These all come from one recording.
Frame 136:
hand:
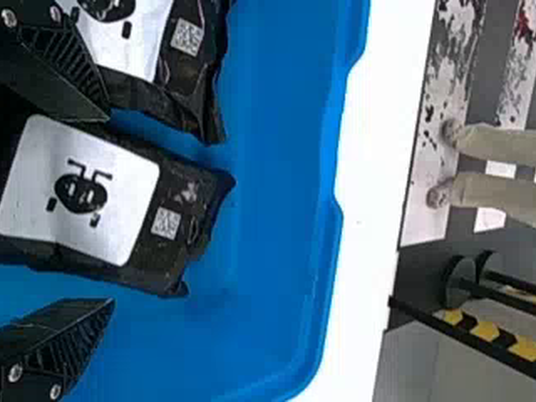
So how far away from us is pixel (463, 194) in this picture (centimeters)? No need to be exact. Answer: 183 centimetres
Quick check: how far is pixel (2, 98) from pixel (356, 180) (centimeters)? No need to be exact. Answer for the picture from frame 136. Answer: 27 centimetres
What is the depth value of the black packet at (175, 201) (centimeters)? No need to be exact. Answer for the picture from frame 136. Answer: 20 centimetres
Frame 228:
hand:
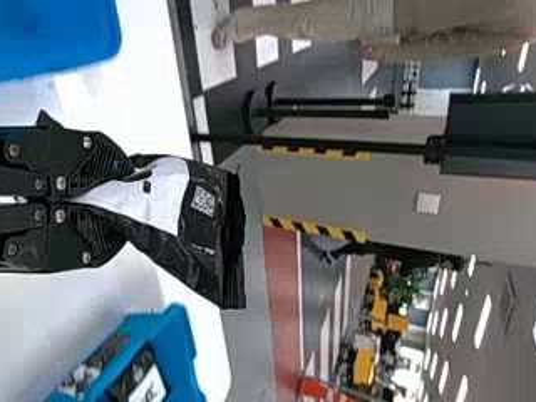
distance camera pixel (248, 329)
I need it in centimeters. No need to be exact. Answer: 295 centimetres
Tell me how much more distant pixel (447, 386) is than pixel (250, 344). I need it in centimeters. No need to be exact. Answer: 494 centimetres
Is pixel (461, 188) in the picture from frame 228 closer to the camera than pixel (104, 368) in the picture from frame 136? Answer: no
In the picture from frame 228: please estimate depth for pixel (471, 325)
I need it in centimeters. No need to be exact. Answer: 724 centimetres
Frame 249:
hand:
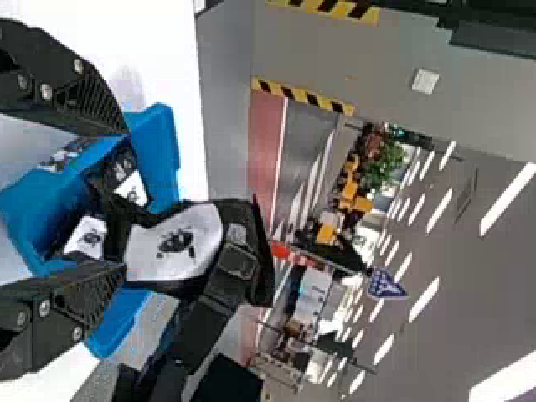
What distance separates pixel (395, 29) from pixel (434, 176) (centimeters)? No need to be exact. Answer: 749 centimetres
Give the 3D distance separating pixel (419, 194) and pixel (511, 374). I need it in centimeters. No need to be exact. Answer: 695 centimetres
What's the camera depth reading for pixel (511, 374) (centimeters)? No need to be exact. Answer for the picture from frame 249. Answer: 299 centimetres
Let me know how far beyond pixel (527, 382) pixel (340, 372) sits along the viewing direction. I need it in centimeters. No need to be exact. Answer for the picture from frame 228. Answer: 340 centimetres
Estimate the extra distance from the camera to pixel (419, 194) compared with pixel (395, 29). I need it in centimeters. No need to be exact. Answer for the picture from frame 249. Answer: 740 centimetres
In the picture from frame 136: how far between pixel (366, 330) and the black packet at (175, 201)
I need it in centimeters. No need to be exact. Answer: 28 centimetres
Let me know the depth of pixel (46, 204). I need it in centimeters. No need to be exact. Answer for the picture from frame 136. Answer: 17 centimetres
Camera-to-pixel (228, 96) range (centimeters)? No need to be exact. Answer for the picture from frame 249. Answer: 248 centimetres
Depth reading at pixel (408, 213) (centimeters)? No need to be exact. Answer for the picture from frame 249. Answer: 965 centimetres
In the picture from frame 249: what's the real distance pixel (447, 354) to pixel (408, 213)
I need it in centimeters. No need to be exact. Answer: 571 centimetres
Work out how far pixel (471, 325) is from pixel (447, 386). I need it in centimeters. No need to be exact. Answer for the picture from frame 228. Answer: 173 centimetres
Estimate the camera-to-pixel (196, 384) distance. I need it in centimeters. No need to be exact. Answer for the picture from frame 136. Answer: 20 centimetres
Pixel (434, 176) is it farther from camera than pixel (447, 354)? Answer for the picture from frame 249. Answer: yes
